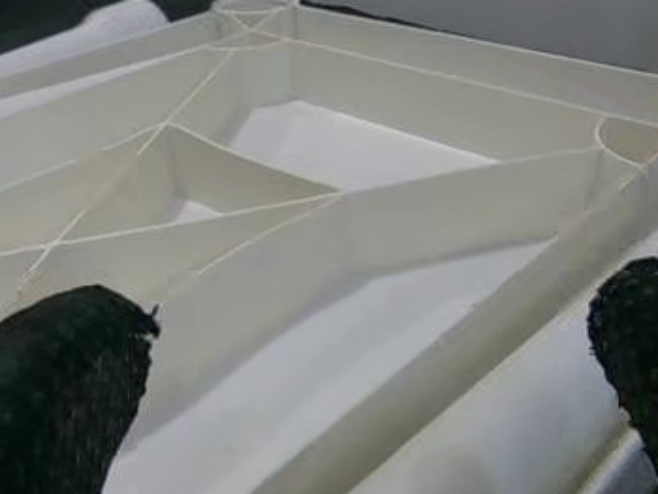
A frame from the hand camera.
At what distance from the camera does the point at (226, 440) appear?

20.1 centimetres

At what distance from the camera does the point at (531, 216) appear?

28.8 centimetres

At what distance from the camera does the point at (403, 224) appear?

27.4 centimetres

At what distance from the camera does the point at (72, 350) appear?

7.9 centimetres

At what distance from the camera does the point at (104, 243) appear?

24.9 centimetres

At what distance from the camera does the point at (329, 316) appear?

25.0 centimetres

